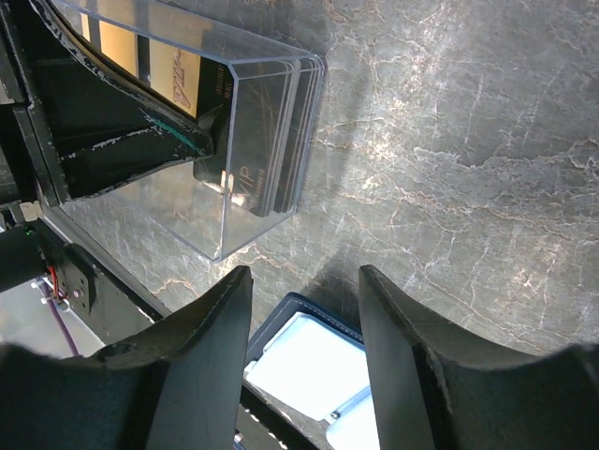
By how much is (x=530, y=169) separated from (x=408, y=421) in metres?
0.12

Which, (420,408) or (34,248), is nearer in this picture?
(420,408)

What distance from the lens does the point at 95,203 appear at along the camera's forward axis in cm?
38.5

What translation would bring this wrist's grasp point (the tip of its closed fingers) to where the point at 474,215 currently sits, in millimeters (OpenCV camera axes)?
(75, -22, 27)

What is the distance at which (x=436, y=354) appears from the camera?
0.221 feet

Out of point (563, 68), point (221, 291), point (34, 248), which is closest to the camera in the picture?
point (221, 291)

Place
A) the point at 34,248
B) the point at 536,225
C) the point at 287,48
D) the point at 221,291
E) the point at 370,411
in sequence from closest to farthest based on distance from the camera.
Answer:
the point at 221,291
the point at 536,225
the point at 287,48
the point at 370,411
the point at 34,248

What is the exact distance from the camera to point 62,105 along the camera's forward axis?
17.0 centimetres

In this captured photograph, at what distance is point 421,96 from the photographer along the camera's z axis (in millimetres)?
172

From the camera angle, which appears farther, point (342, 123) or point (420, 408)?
point (342, 123)

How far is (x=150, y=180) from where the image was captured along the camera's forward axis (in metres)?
0.31

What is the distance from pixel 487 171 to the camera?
167mm

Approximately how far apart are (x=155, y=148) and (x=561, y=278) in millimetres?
196

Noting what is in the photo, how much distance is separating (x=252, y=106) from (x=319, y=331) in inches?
4.98

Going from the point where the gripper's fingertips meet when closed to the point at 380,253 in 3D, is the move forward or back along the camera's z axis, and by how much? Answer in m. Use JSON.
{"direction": "forward", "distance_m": 0.065}

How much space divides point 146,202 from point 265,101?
191 mm

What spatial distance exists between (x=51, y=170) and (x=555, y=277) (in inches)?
8.55

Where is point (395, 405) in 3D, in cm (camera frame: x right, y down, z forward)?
(2.1, 3.9, 8.7)

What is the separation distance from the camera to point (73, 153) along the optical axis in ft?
0.58

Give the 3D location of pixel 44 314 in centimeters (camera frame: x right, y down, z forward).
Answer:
(-37.2, 13.1, 59.3)

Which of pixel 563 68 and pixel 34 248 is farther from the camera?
pixel 34 248

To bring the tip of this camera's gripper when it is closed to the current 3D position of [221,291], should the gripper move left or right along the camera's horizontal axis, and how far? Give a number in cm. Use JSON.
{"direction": "left", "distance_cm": 2.4}

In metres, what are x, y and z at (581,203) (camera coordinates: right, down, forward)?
(0.108, -0.008, 0.151)

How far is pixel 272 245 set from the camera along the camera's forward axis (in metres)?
0.26

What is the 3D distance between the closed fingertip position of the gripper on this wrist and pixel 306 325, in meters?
0.09

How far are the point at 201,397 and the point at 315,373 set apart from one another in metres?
0.19

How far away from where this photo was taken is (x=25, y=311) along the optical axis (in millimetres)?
650
